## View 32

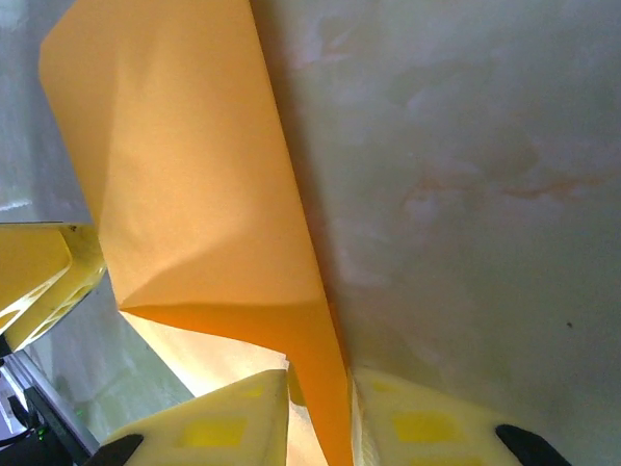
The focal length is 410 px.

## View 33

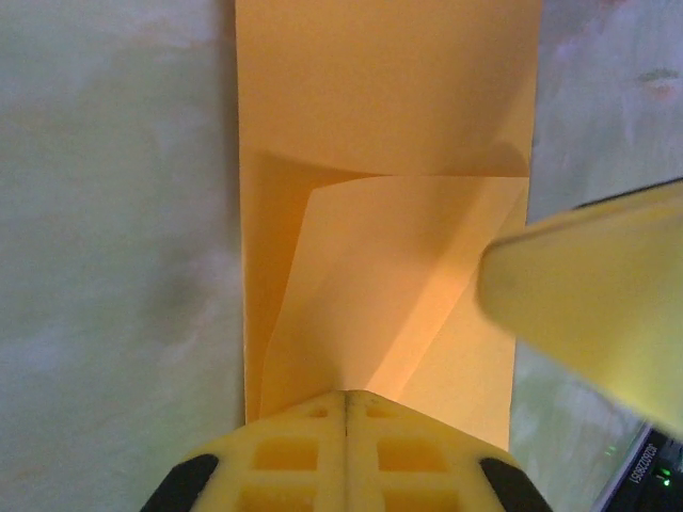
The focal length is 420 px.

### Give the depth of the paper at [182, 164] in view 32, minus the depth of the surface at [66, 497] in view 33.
5cm

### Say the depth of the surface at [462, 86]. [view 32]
7cm

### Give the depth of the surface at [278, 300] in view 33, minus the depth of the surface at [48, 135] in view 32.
-14cm

